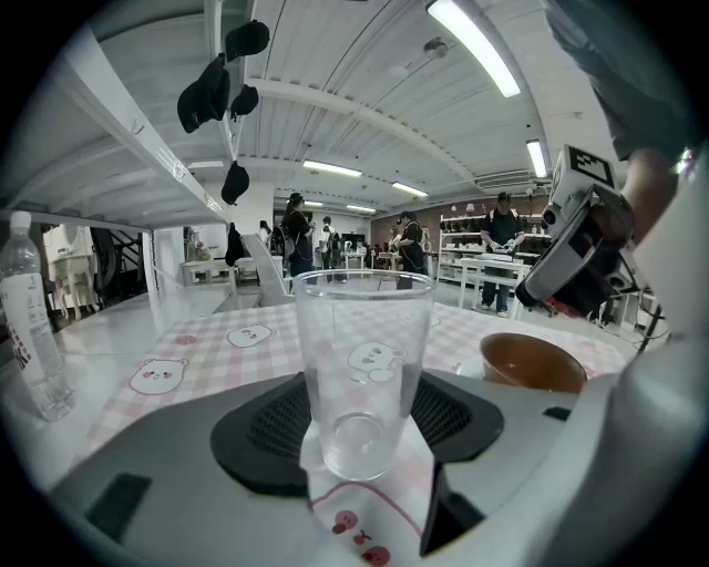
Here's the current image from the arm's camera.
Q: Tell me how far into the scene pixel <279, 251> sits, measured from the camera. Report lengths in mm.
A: 1789 mm.
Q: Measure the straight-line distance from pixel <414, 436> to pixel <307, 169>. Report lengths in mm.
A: 4541 mm.
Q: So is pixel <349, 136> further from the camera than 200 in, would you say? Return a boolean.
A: False
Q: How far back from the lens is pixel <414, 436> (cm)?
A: 10.5 cm.
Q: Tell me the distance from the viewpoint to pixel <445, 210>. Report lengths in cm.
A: 427.8 cm.
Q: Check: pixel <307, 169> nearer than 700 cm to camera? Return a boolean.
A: True
